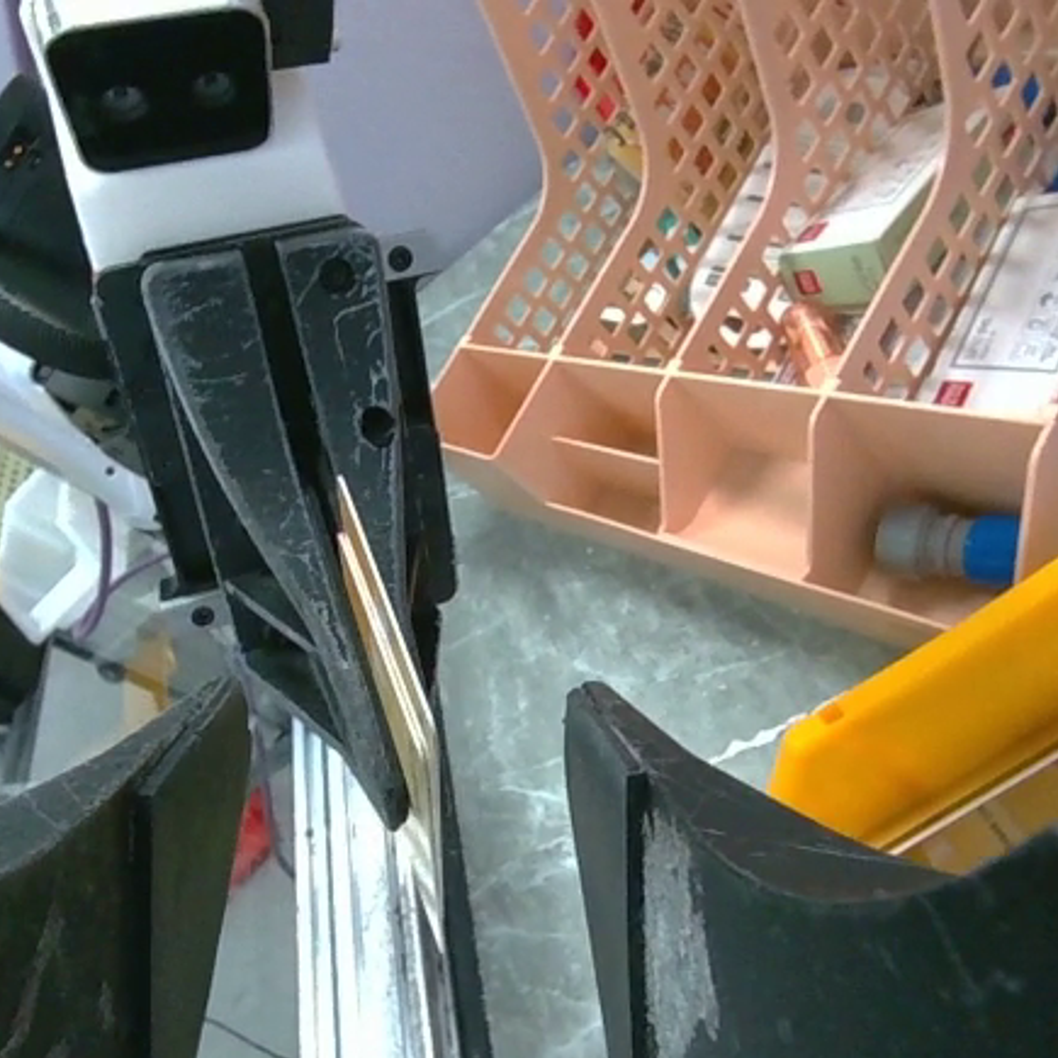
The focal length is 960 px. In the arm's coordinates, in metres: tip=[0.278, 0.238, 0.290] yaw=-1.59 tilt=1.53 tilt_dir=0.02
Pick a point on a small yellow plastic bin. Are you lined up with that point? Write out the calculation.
Small yellow plastic bin: pixel (1054, 706)
Where the gripper would land, going straight down: (962, 1000)
Offset right in the image ≈ 0.061 m
Offset up in the image ≈ 0.084 m
Image right, in the arm's axes = (cos(yaw), sin(yaw)) = (cos(-1.59), sin(-1.59)) = (-0.019, -1.000)
Image up, in the arm's axes = (-sin(yaw), cos(yaw)) = (1.000, -0.019)
Move = offset right * image right + offset up * image up = 0.061 * (-0.019, -1.000) + 0.084 * (1.000, -0.019) = (0.083, -0.063) m
Target = tip + move = (0.278, 0.238) + (0.083, -0.063) = (0.361, 0.175) m
Distance to move = sqrt(0.083^2 + (-0.063)^2) = 0.104 m
Lined up (within 0.02 m)? 0.104 >= 0.02, so no
